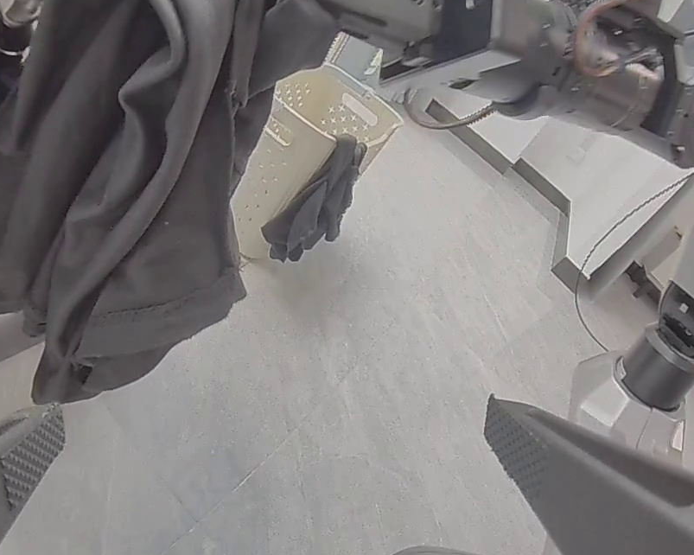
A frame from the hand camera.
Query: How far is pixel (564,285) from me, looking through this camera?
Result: 188.8 cm
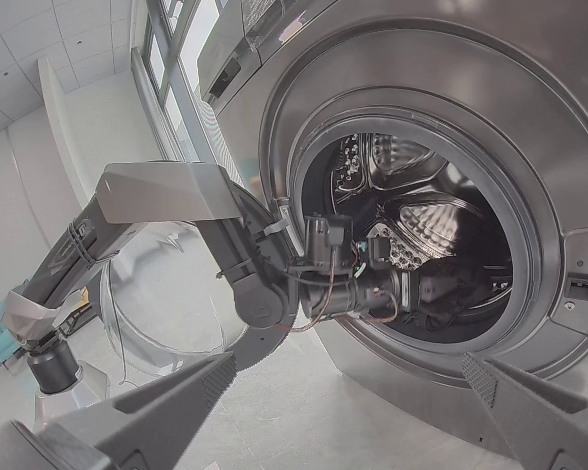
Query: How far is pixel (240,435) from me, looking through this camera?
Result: 58.6 cm
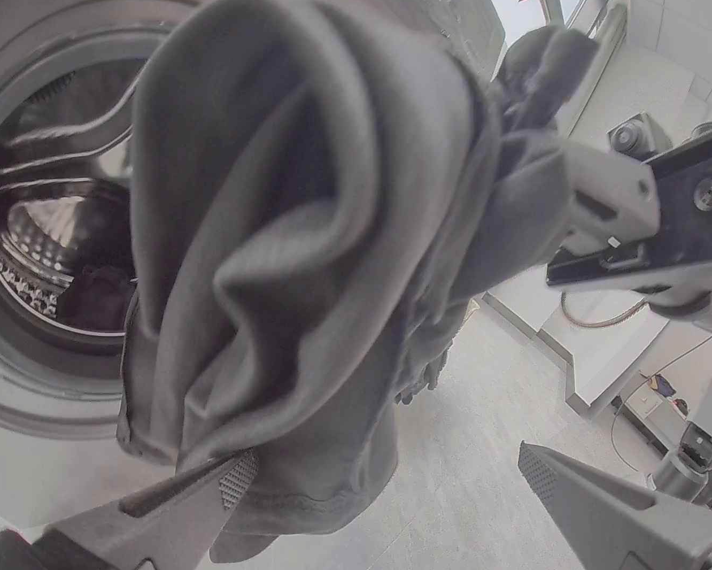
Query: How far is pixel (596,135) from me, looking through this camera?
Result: 160.2 cm
